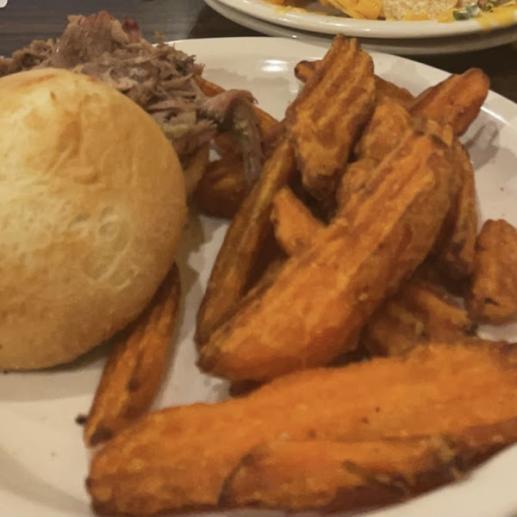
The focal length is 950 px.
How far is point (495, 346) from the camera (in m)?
0.295
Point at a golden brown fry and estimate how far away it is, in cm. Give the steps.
Pixel: (339, 272)
Edge pixels: (232, 379), (447, 162)
Size in the image = √((447 − 232)² + (379 − 162)²) = 305 px
Real size ≈ 10.0 cm
Distance = focal length × real size ÷ size in the image = 950 × 10.0 ÷ 305 = 31.1 cm
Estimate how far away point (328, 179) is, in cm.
35.4
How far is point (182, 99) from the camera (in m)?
0.408
